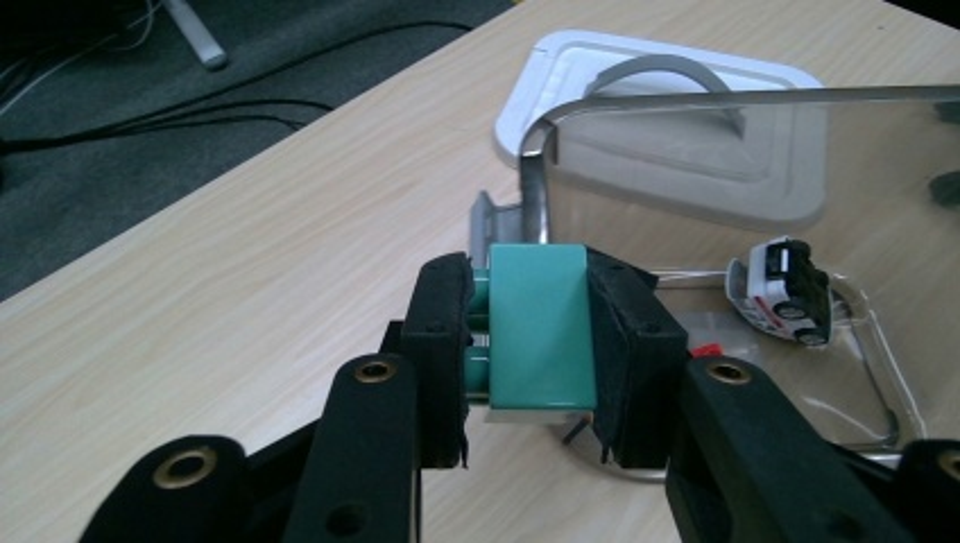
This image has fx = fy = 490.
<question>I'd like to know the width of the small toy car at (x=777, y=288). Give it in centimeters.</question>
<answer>Around 5.9 cm.</answer>
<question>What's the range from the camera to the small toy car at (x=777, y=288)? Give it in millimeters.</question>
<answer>Around 252 mm.</answer>
